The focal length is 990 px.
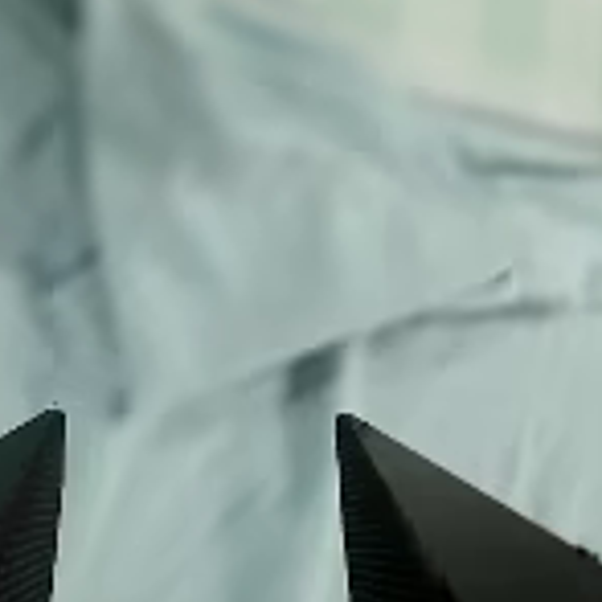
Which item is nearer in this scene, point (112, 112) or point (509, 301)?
point (112, 112)

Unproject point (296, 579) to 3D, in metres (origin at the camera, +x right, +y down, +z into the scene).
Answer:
(-0.002, 0.105, 0.372)

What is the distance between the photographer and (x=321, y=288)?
0.354 meters

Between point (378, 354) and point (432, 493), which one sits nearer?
point (432, 493)

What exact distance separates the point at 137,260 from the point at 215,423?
0.215 ft

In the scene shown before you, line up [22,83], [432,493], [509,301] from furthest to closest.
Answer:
[509,301] → [22,83] → [432,493]

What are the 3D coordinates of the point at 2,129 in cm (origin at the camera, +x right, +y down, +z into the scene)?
(-8.5, -4.9, 27.4)

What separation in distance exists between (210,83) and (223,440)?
0.120m

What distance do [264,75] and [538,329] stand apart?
0.176m

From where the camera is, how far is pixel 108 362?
0.306 metres

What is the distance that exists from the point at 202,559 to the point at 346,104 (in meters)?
0.167

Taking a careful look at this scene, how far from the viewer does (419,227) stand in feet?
1.246

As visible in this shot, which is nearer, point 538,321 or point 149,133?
point 149,133

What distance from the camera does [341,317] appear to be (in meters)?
0.362

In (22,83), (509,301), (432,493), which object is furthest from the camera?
(509,301)

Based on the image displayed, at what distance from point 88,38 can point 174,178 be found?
5.1cm

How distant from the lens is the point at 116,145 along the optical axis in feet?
0.975

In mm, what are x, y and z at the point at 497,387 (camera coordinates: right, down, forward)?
(82, 36, 420)

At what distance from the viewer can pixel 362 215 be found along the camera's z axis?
14.23 inches

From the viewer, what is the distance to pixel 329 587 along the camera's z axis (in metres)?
0.383

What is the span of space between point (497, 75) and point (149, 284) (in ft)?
0.564

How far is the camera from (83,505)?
1.015ft

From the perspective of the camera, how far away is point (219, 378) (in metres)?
0.333
